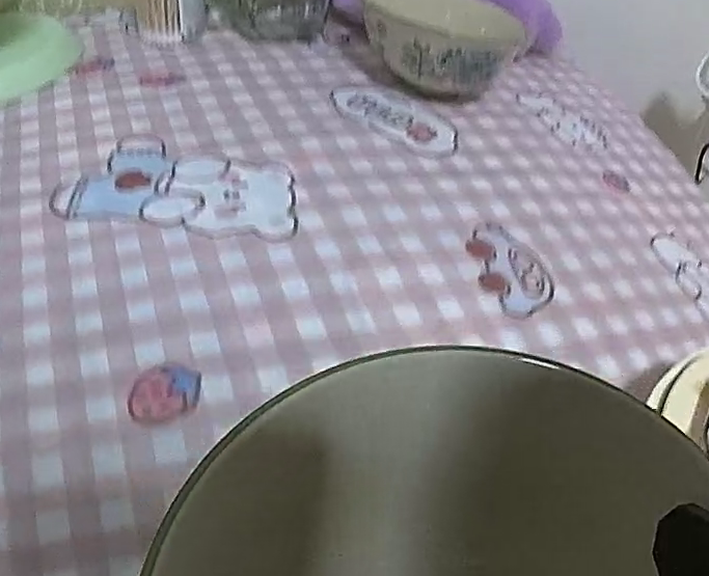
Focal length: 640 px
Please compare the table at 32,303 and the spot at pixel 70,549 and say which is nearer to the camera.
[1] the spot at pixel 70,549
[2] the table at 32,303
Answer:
[1]
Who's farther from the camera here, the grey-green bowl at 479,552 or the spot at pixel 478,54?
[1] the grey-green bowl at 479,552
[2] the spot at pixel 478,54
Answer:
[2]
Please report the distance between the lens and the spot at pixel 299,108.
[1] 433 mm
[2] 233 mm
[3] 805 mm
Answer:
[1]
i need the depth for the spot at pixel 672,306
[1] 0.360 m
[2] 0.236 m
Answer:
[1]
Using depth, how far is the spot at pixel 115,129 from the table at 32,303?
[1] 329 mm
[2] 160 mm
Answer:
[2]
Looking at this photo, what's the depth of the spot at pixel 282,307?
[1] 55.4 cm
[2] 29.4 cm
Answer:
[2]
